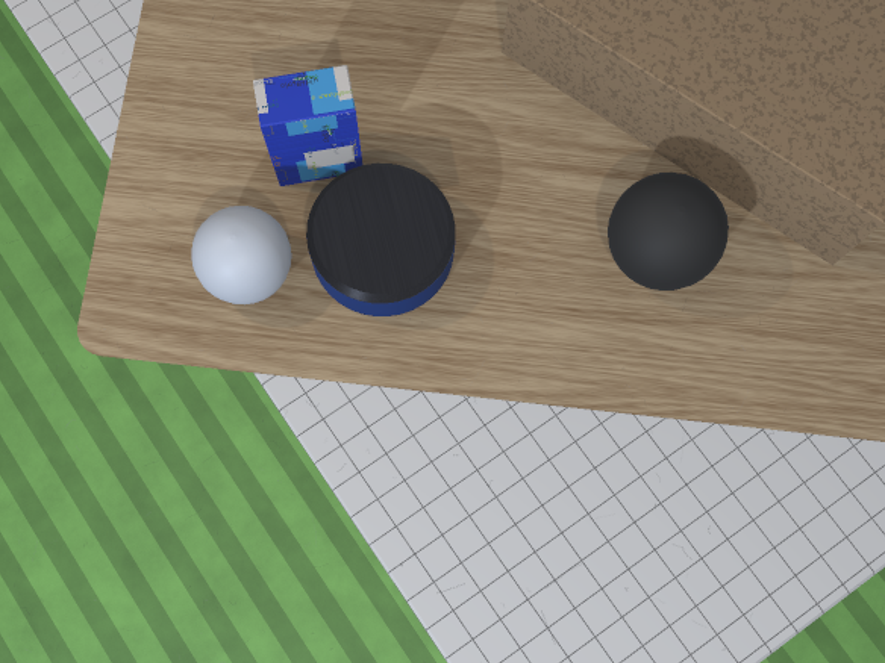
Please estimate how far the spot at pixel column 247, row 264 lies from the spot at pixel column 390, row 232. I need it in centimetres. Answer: 8.2
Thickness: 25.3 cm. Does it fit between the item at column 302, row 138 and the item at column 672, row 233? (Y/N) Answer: N
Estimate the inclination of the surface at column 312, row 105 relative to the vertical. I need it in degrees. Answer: 90
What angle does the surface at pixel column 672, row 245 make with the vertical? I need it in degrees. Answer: 54
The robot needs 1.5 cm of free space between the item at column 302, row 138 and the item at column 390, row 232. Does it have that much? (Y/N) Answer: N
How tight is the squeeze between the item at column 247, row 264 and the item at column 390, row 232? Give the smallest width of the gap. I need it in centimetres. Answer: 1.0
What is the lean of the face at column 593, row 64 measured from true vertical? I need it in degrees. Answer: 0
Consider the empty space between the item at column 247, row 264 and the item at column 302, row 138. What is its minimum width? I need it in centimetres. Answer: 2.9
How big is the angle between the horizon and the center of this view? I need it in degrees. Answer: 74
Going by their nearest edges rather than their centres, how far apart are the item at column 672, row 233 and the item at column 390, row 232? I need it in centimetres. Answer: 8.7
